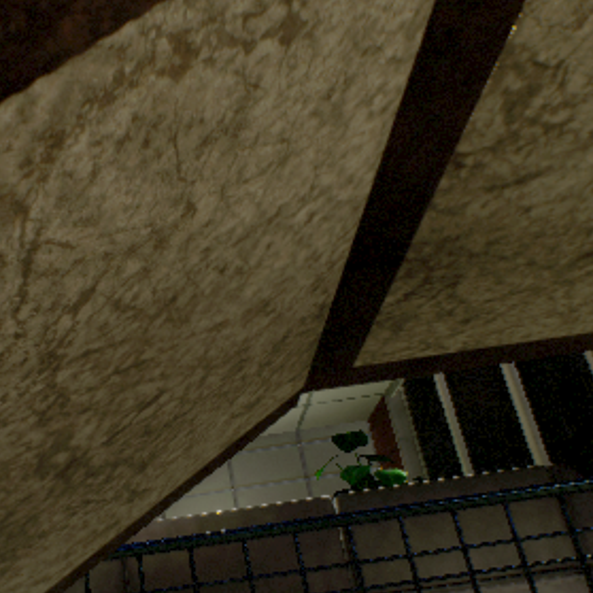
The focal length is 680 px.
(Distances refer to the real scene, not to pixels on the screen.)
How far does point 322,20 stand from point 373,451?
871 centimetres

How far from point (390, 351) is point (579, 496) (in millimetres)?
1248

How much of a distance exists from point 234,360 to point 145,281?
0.81m

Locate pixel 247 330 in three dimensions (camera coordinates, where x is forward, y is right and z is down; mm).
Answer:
(2035, -154, 107)

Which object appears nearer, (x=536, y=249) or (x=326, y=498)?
(x=536, y=249)

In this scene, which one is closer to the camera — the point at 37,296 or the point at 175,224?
the point at 37,296

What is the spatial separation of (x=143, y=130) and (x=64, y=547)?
1.77 meters

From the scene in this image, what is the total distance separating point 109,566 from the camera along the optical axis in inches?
119

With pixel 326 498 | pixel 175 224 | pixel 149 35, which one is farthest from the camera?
pixel 326 498

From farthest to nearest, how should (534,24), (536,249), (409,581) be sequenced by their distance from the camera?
(409,581) > (536,249) > (534,24)

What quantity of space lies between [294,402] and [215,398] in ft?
3.22

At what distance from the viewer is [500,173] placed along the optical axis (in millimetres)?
2139

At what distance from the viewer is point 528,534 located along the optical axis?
3393 millimetres

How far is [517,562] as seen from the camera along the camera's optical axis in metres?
3.32

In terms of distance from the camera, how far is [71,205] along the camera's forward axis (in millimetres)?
1040

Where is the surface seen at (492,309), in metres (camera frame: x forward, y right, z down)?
(2.95, 0.74, 0.08)

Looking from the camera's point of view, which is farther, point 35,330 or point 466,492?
point 466,492

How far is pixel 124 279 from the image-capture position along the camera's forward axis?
51.5 inches

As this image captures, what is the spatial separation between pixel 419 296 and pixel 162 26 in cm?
189

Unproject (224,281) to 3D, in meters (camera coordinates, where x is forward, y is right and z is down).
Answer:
(1.67, -0.18, -0.03)

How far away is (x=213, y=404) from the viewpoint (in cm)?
232

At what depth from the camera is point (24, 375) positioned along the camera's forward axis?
4.15 feet

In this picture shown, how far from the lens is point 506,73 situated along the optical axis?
1.80 metres
